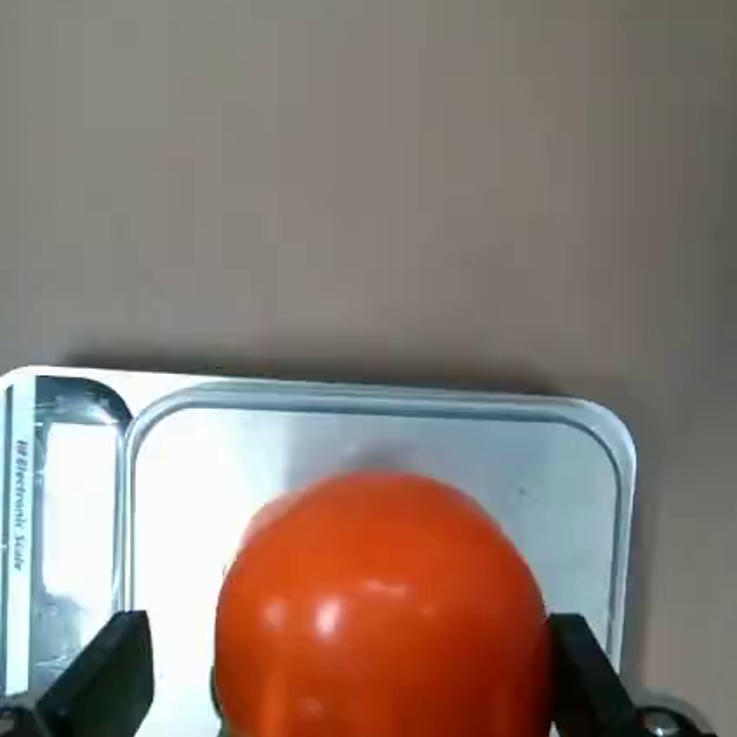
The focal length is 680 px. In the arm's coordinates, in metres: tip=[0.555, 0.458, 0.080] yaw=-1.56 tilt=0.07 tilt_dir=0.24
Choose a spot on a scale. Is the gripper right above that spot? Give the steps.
Scale: pixel (188, 503)
Spot straight below the gripper: (354, 619)
Gap right in the picture ≈ -0.051 m
Gap up in the picture ≈ 0.019 m
Picture right, in the arm's axes = (cos(yaw), sin(yaw)) = (cos(-1.56), sin(-1.56)) = (0.011, -1.000)
Picture up, in the arm's axes = (-sin(yaw), cos(yaw)) = (1.000, 0.011)
Move = gap right * picture right + gap up * picture up = -0.051 * (0.011, -1.000) + 0.019 * (1.000, 0.011) = (0.018, 0.051) m
Goal = tip + move = (0.555, 0.458) + (0.018, 0.051) = (0.573, 0.509) m
Length of the move = sqrt(0.018^2 + 0.051^2) = 0.054 m
Lined up (within 0.02 m)? 0.054 >= 0.02, so no
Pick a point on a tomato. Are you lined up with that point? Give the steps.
Tomato: pixel (381, 642)
Spot straight below the gripper: (354, 619)
Gap right in the picture ≈ 0.008 m
Gap up in the picture ≈ 0.012 m, after correcting for the viewing angle (in raw pixels, the point is below the landing spot)
Picture right, in the arm's axes = (cos(yaw), sin(yaw)) = (cos(-1.56), sin(-1.56)) = (0.011, -1.000)
Picture up, in the arm's axes = (-sin(yaw), cos(yaw)) = (1.000, 0.011)
Move = gap right * picture right + gap up * picture up = 0.008 * (0.011, -1.000) + 0.012 * (1.000, 0.011) = (0.012, -0.008) m
Goal = tip + move = (0.555, 0.458) + (0.012, -0.008) = (0.567, 0.450) m
Length of the move = sqrt(0.012^2 + (-0.008)^2) = 0.014 m
Lined up (within 0.02 m)? 0.014 < 0.02, so yes
